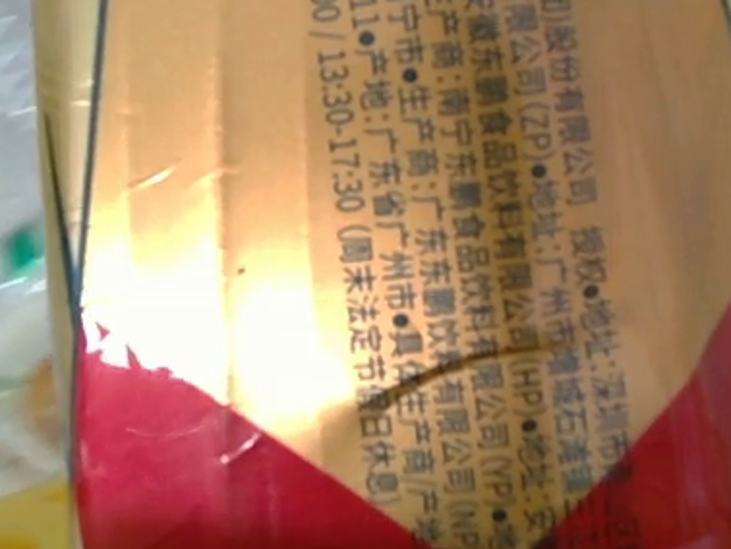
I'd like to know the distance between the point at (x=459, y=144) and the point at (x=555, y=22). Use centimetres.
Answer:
about 1.3 centimetres
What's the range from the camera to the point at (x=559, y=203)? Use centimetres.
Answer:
about 5.7 centimetres
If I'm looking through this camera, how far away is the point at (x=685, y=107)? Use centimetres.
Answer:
about 5.8 centimetres
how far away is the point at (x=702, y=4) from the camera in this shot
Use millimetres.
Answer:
about 58 millimetres
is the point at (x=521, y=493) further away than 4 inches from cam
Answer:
nope
